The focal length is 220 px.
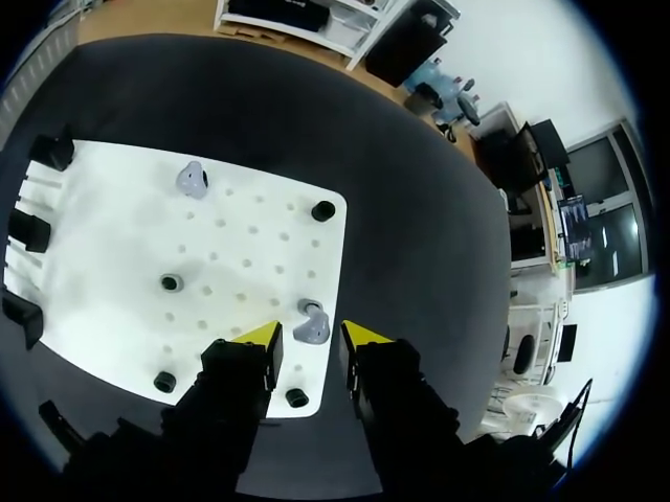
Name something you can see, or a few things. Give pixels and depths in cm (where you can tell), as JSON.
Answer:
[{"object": "lilac earbud", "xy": [311, 321], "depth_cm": 10.2}, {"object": "board", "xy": [116, 241]}]

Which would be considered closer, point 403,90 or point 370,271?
point 370,271

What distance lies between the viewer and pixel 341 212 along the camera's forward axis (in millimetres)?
155

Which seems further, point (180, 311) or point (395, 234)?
point (395, 234)

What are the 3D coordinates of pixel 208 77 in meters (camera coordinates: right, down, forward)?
(-0.098, -0.147, 0.136)

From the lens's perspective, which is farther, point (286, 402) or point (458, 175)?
point (458, 175)

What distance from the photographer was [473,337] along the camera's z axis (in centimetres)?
21.3

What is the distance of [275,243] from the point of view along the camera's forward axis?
132 mm

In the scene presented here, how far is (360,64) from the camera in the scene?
1.419 metres

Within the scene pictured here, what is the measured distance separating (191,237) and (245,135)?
83 mm

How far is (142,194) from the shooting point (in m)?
0.102

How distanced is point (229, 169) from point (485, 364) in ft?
1.284

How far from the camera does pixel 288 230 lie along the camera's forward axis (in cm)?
13.7

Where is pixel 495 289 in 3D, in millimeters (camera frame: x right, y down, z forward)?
(268, 69, 255)

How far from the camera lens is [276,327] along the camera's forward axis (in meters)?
0.098

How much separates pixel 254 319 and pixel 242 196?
74 mm

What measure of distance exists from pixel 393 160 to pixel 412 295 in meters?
0.127

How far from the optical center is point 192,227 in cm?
11.3
